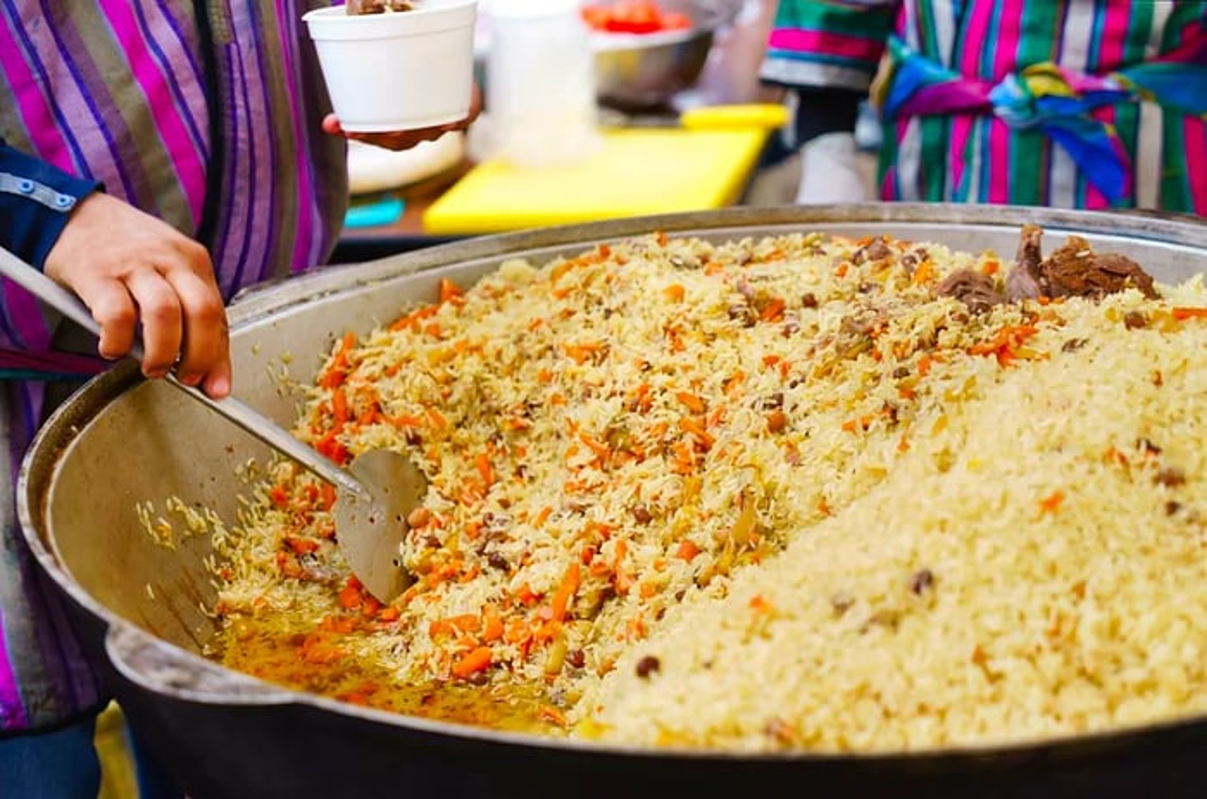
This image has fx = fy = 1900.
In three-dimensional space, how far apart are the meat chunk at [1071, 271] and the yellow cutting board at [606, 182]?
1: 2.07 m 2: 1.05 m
2: 1.05 m
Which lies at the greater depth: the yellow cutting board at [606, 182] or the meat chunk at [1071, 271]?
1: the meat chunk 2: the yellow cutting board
2: the yellow cutting board
